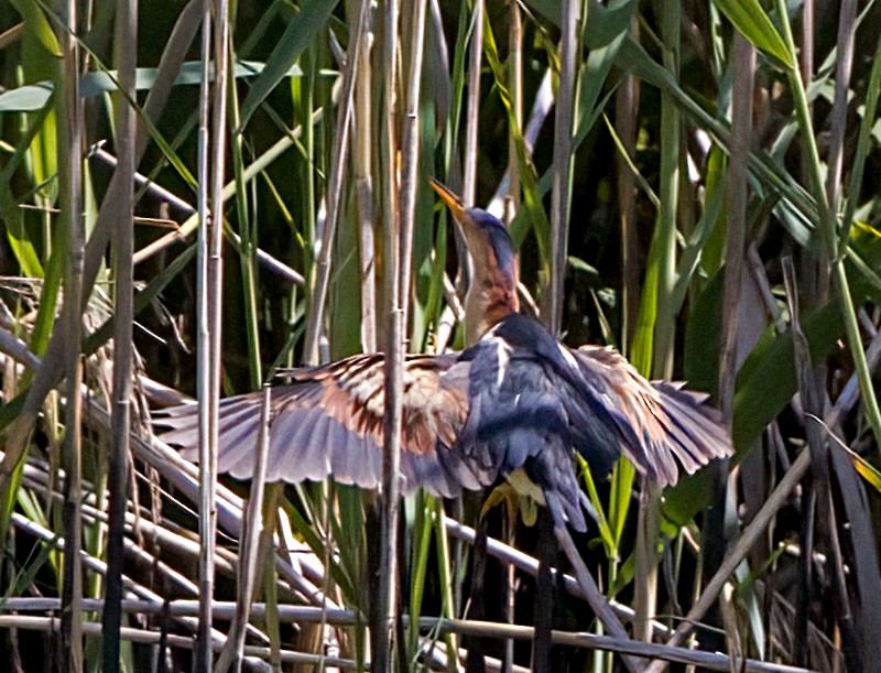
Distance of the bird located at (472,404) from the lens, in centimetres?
147.9 centimetres.

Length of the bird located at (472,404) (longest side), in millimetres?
390 millimetres.

